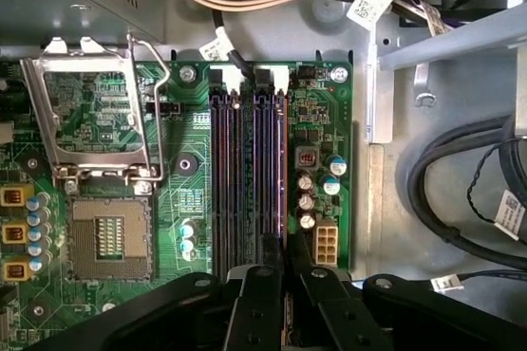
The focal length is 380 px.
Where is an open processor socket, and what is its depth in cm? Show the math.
Location: (109, 234)
Edges: (69, 239), (151, 239)
Apparent span = 151 − 69 = 82 px
Real span ≈ 4.0 cm
Distance from the camera = focal length × real span / apparent span = 380 × 4.0 / 82 = 18.5 cm
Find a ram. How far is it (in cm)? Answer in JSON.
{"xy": [283, 173], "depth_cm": 17.0}
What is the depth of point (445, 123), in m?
0.195
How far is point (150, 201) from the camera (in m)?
0.182
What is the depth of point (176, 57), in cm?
18.8
